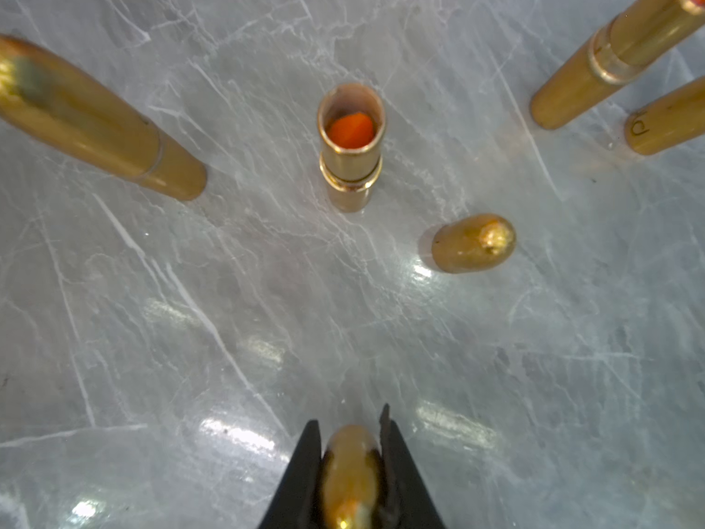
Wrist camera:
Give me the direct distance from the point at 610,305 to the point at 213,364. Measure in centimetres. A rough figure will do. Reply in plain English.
The distance from the point at 610,305 to the point at 213,364 is 17 centimetres.

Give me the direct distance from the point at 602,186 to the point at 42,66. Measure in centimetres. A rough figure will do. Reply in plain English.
The distance from the point at 602,186 to the point at 42,66 is 18 centimetres.

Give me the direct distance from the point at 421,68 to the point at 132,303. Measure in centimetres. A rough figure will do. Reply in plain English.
The distance from the point at 421,68 to the point at 132,303 is 15 centimetres.

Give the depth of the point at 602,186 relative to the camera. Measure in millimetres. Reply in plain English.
Looking through the camera, the point at 602,186 is about 133 millimetres away.

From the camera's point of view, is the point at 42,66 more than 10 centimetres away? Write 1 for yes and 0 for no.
0

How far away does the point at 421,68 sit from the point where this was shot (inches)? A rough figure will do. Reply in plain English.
The distance from the camera to the point at 421,68 is 5 inches.

